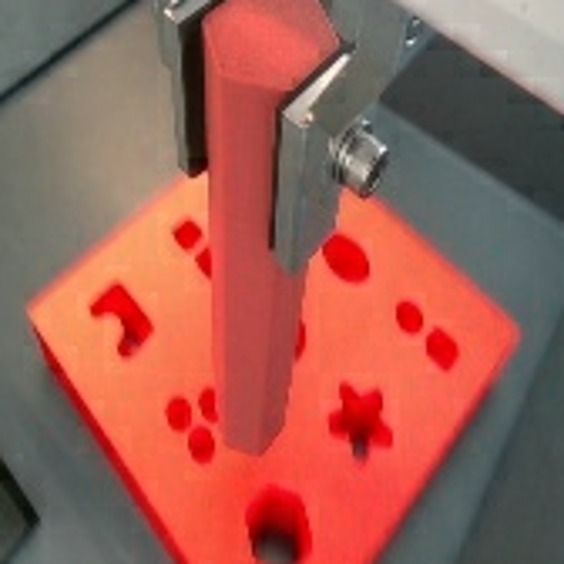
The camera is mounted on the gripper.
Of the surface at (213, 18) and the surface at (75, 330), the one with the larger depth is the surface at (75, 330).
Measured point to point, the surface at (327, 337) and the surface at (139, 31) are 0.369 meters apart.
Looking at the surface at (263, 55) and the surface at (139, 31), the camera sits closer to the surface at (263, 55).
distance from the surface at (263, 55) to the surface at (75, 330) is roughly 0.246 meters
